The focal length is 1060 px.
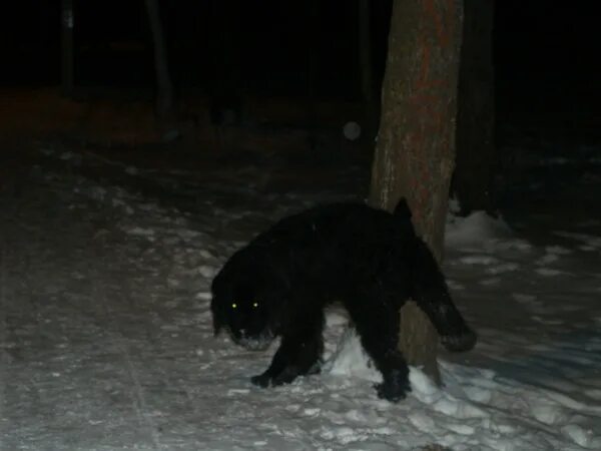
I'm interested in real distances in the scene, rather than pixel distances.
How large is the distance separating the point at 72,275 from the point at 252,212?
489 cm

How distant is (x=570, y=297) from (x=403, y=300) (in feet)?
15.0

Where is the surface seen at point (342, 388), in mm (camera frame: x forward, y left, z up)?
(6930, -273, -1068)

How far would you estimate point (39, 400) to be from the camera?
21.8 ft

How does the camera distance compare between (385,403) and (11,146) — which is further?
(11,146)

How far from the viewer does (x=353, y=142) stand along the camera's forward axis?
22.5 metres

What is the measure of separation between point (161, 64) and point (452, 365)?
18452 millimetres

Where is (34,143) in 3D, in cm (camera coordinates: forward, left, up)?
(1986, 500, 153)

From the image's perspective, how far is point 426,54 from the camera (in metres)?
6.81

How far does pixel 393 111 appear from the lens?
698 cm

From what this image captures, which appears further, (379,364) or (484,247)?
(484,247)

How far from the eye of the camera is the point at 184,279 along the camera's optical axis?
10.1 m

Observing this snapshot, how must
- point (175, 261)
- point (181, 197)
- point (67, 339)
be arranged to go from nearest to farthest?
point (67, 339) → point (175, 261) → point (181, 197)

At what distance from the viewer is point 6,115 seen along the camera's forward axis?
24766mm

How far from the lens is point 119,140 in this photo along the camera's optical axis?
21812 mm

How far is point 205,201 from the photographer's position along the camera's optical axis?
15.5 m

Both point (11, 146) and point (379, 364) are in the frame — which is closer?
point (379, 364)

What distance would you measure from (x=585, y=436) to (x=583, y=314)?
137 inches

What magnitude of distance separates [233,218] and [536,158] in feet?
28.7

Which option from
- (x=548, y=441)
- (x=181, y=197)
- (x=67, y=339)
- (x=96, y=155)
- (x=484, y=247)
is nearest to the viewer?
(x=548, y=441)

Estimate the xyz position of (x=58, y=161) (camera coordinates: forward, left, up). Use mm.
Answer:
(17703, 4054, 1066)

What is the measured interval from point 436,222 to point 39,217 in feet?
23.2

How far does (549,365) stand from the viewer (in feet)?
27.8
